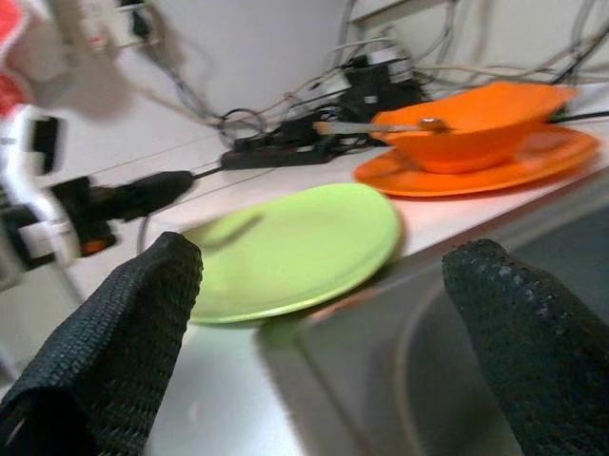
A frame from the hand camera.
Relative to the camera, is the point at 506,19 nearer than the point at 47,161?
1) No 2) Yes
=> 1) No
If I'm looking through this camera, how far away is the point at 385,38?
1) 112.9 centimeters 2) 49.2 centimeters 3) 74.5 centimeters
=> 3) 74.5 centimeters
Which is further off, the point at 166,302 or the point at 415,101?
1) the point at 166,302 2) the point at 415,101
=> 2) the point at 415,101
Any idea how far the point at 138,116 is from the point at 47,161?
1) 104.6 centimeters 2) 49.9 centimeters 3) 23.8 centimeters 4) 219.5 centimeters
=> 2) 49.9 centimeters
Is the point at 138,116 less than 30 centimeters out from the lens?
1) No 2) Yes
=> 1) No
How far back from the lens is the point at 429,275?
1) 46.3 centimeters 2) 24.5 centimeters
=> 2) 24.5 centimeters
How distant is the point at 506,19 from the point at 385,38?
1) 17.1 centimeters 2) 42.7 centimeters 3) 67.6 centimeters 4) 27.0 centimeters
=> 4) 27.0 centimeters
How far is it from the point at 166,302 over to the point at 429,275?
1) 6.3 centimeters 2) 36.0 centimeters 3) 20.1 centimeters 4) 11.2 centimeters
=> 3) 20.1 centimeters
